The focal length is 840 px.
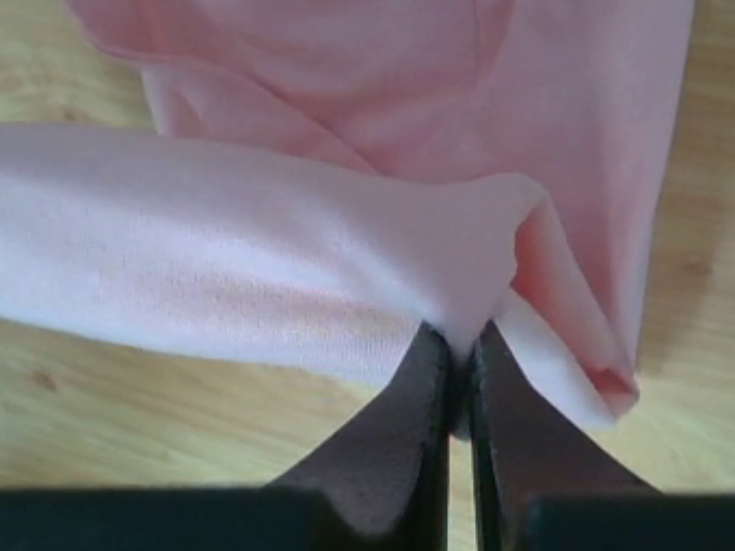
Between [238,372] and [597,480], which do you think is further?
[238,372]

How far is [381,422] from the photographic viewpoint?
0.316 feet

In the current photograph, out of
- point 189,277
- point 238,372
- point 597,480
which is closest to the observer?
point 597,480

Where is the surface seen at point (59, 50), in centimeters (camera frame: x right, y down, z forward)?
(-13.0, -9.6, 36.6)

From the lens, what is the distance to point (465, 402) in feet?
0.333

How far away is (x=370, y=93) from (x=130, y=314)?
0.465 feet

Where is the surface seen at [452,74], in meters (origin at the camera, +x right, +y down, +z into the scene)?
(0.029, -0.068, 0.277)

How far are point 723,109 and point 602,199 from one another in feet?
0.155

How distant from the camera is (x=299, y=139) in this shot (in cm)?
30.5

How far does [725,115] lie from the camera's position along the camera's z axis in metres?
0.242

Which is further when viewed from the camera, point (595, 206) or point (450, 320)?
point (595, 206)

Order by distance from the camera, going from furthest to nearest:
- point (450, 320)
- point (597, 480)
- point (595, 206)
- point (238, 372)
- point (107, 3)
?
point (238, 372) → point (107, 3) → point (595, 206) → point (450, 320) → point (597, 480)

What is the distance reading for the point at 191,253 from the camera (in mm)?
170

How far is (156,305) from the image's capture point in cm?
17.7

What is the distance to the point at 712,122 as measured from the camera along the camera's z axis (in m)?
0.245

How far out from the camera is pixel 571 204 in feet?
0.887

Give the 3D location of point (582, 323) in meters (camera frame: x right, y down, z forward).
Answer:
(0.067, 0.015, 0.258)

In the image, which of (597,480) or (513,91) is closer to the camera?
(597,480)

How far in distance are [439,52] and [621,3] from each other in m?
0.064

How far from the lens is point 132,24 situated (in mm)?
308

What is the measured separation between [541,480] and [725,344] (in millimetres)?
228

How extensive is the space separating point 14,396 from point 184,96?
0.278m

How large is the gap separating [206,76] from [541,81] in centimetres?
12.4
